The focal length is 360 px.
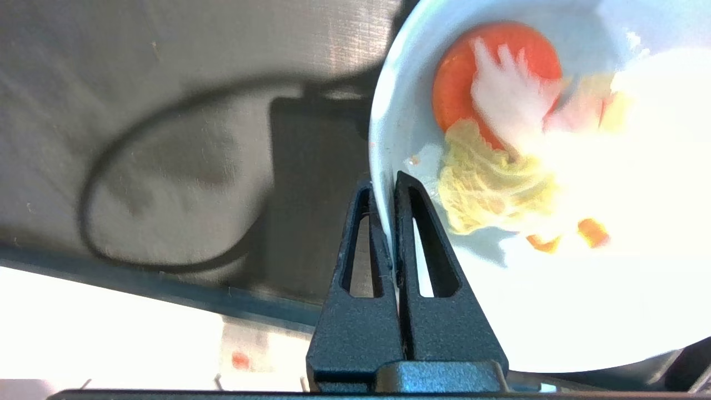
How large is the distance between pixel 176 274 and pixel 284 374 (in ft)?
0.276

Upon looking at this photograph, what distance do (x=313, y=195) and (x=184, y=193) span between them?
0.183 feet

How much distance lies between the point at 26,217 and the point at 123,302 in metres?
0.060

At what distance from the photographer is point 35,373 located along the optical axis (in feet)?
0.754

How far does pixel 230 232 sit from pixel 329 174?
54 millimetres

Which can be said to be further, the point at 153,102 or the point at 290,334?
the point at 290,334

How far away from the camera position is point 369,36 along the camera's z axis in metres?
0.119

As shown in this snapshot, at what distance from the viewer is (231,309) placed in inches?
6.82

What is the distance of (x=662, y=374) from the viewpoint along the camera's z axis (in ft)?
0.553

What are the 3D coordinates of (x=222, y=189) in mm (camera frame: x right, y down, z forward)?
(-56, -6, 149)

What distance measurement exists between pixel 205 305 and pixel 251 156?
8.3 centimetres

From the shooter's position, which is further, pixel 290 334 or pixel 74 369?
pixel 74 369

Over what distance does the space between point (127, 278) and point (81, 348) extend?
0.271 ft

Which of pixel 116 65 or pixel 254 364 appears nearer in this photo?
pixel 116 65

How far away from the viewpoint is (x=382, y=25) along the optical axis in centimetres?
11.7

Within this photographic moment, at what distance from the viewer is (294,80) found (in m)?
0.126

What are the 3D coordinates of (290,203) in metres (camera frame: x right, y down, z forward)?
(-0.027, 0.000, 0.148)

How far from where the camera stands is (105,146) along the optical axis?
145 millimetres

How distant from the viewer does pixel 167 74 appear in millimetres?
129

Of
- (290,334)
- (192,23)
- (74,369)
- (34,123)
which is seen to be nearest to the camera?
(192,23)

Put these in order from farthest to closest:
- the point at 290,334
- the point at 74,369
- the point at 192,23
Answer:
the point at 74,369 → the point at 290,334 → the point at 192,23

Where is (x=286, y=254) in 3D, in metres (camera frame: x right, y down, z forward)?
(-0.031, 0.023, 0.160)

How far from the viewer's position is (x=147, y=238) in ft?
0.542
